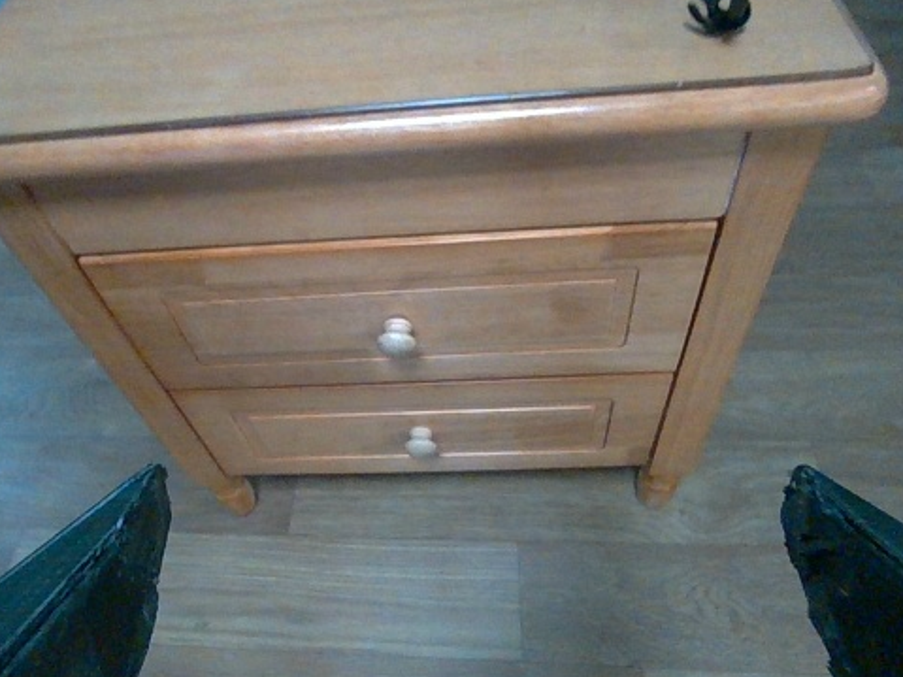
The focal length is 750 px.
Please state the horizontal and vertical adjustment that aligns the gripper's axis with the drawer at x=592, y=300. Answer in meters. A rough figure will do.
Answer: right by 0.11m and down by 0.15m
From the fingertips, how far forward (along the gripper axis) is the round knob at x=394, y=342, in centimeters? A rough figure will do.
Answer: 32cm
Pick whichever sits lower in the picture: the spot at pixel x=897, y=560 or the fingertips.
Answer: the spot at pixel x=897, y=560
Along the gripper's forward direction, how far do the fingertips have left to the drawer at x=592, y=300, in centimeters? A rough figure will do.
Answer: 32cm
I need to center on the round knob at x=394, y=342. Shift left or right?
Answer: left
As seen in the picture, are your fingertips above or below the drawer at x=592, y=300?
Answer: below
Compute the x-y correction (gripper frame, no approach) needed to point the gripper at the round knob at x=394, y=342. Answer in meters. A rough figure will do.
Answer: left by 0.01m and down by 0.18m
